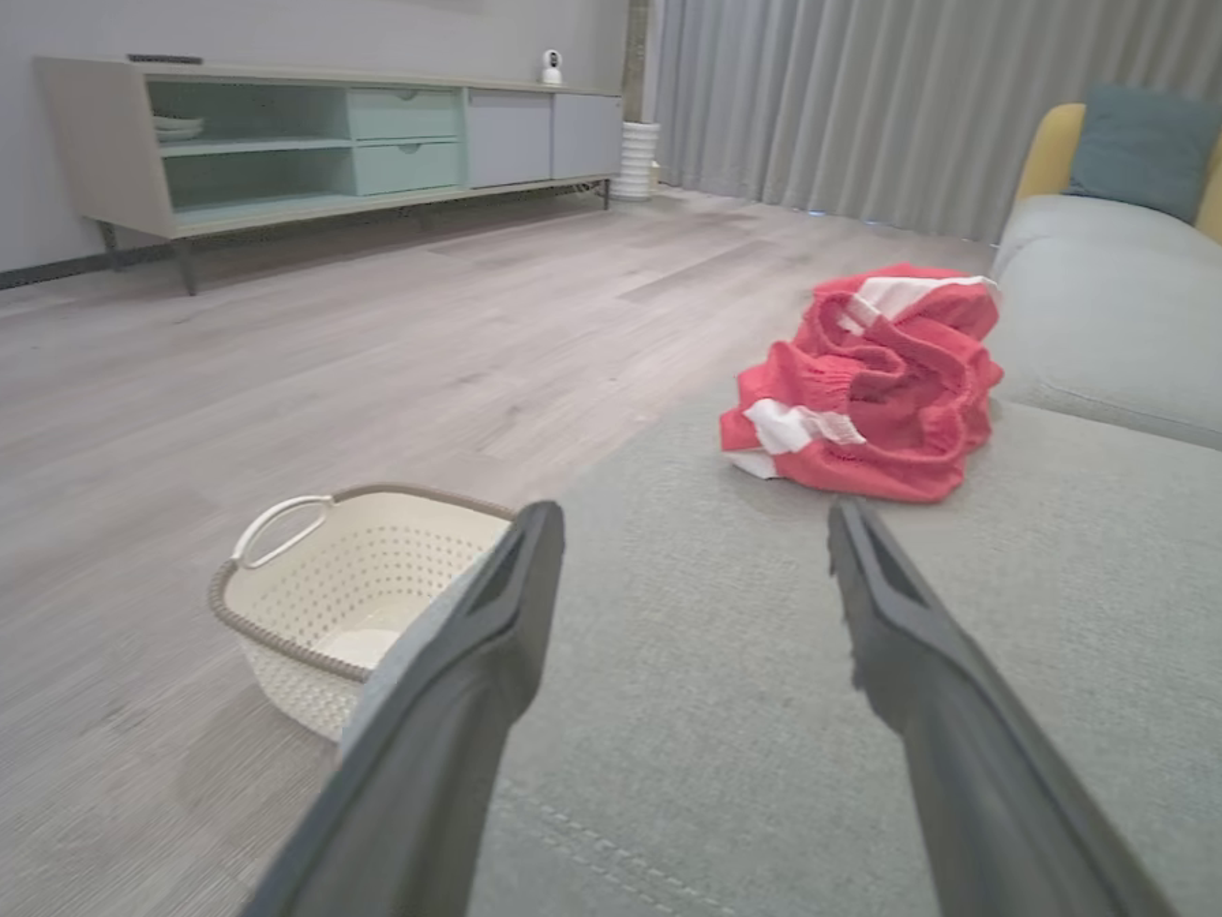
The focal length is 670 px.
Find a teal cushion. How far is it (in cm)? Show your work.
Pixel: (1149, 134)
Edges: (1081, 135), (1206, 165)
Span in pixels = sqrt((1206 - 1081)^2 + (165 - 135)^2) = 129 px
True span: about 43.4 cm
Depth = focal length * true span / span in pixels = 670 * 43.4 / 129 = 225.4 cm
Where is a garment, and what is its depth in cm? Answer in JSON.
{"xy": [900, 355], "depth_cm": 42.2}
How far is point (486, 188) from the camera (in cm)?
238.3
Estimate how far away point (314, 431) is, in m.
1.12
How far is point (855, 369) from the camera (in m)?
0.36
